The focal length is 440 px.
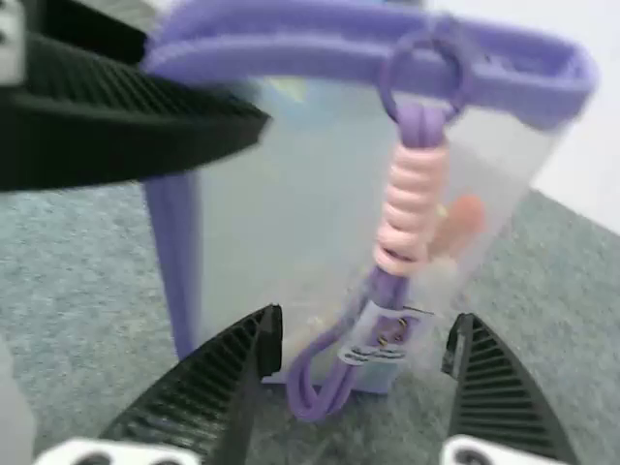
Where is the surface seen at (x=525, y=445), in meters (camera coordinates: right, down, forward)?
(0.039, 0.041, 0.084)

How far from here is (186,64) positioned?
11.4 centimetres

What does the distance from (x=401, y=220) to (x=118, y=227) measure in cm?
29.5

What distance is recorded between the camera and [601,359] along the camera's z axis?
31.4 cm

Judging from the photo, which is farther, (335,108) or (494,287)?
(494,287)

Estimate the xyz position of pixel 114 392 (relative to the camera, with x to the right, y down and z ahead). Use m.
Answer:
(-0.118, 0.092, 0.252)

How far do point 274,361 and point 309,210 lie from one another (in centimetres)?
6.2

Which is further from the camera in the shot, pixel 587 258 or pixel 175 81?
pixel 587 258

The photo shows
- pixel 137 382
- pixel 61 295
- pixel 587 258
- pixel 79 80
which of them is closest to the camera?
pixel 79 80

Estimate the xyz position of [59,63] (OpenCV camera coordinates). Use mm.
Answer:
(-54, -35, 91)

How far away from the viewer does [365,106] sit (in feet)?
0.43

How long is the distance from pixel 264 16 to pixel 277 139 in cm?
3.7

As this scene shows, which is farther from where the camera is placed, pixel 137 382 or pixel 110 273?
pixel 110 273

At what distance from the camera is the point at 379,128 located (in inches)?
5.39

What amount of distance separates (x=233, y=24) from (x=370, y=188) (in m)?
0.07

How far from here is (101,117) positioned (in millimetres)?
86

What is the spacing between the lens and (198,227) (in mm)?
161

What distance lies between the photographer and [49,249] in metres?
0.33

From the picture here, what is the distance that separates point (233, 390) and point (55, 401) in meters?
0.21

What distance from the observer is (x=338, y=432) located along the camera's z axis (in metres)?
0.25

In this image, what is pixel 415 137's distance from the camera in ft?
0.39

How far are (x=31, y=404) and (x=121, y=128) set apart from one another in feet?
0.74

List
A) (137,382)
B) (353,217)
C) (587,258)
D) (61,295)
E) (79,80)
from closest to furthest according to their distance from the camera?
(79,80) < (353,217) < (137,382) < (61,295) < (587,258)
